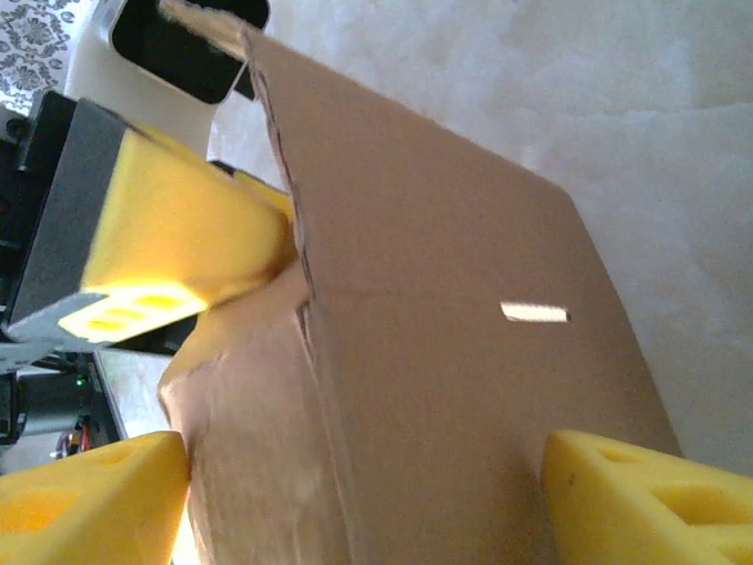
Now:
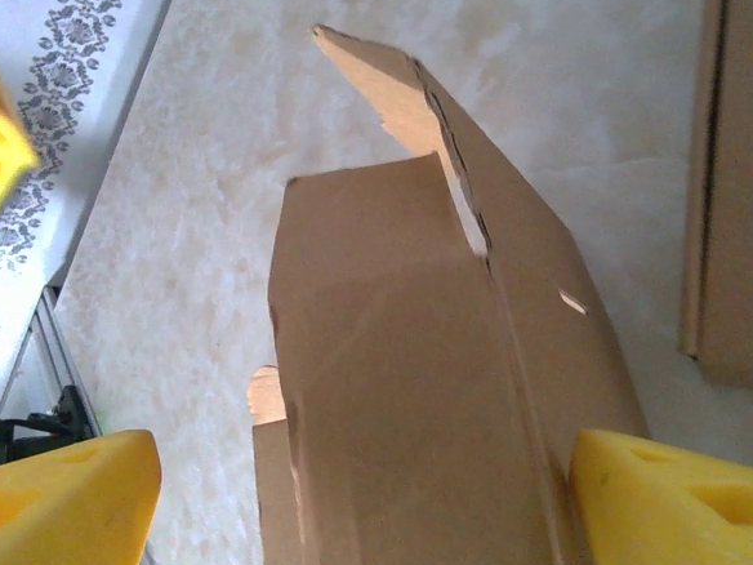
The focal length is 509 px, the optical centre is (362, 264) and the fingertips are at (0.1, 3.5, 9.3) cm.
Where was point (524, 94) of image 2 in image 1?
[575, 7]
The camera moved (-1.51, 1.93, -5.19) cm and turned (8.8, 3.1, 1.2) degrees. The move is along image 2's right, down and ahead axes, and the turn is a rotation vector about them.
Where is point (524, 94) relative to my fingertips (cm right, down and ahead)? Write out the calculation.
Match in image 1: (575, 7)
Lens distortion: small
Without the rotation = (575, 7) rotated by (-8.8, -3.1, -1.2) degrees = (527, 99)
Parallax in y = 99 - 94 = 5 px, too small to triangulate
Depth by eye ≈ 27.5 cm
Right of the camera = (x - centre x) * depth / focal length = (524 - 362) * 27.5 / 509 = 8.8 cm
Down from the camera = (y - centre y) * depth / focal length = (94 - 264) * 27.5 / 509 = -9.2 cm
From the fingertips = (right, down, depth) - fingertips = (8.8, -9.2, 27.5) - (0.1, 3.5, 9.3) = (8.7, -12.7, 18.2) cm
Between the fingers? no
